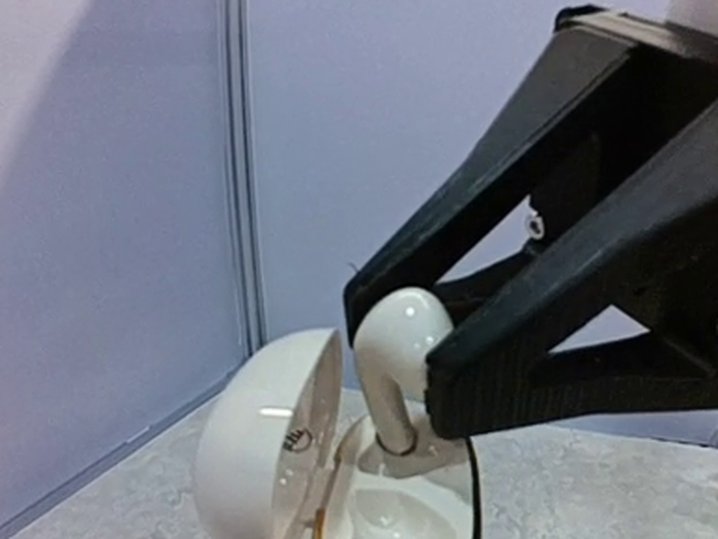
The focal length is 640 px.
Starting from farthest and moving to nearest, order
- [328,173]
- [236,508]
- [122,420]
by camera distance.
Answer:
1. [328,173]
2. [122,420]
3. [236,508]

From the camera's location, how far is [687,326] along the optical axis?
0.371ft

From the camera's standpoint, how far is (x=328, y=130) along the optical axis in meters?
0.896

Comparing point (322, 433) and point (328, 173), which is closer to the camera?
point (322, 433)

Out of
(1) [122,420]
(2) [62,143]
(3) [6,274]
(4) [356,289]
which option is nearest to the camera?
(4) [356,289]

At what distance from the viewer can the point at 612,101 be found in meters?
0.115

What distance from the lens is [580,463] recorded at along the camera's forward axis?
0.698m

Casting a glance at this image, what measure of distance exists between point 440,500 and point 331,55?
2.786 feet

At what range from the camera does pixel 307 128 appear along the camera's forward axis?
2.988 feet

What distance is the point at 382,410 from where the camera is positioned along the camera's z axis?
9.4 centimetres

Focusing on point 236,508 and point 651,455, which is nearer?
point 236,508

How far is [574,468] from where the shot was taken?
2.262ft

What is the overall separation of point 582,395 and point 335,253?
85.1 cm

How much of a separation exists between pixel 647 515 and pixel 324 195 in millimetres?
613

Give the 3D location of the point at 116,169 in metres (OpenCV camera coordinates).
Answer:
(-0.303, -0.125, 0.750)

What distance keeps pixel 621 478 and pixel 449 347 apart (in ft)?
2.224

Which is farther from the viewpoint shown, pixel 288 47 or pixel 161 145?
pixel 288 47

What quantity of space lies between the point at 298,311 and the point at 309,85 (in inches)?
13.87

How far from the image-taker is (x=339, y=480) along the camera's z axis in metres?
0.085

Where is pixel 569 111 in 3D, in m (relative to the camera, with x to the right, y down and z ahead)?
(0.038, -0.029, 0.110)

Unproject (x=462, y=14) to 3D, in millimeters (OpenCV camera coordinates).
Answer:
(131, -328, 765)

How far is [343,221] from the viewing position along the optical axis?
3.035 feet
